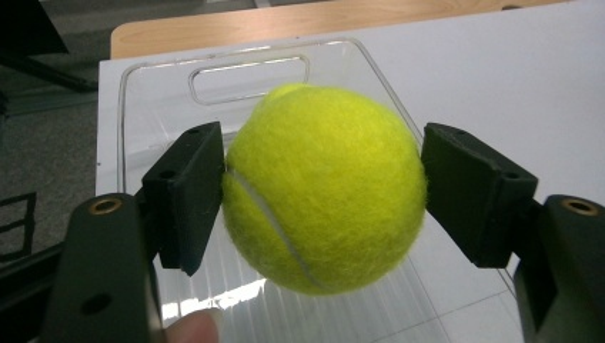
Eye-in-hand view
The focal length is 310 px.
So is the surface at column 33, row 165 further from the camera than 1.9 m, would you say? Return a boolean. False
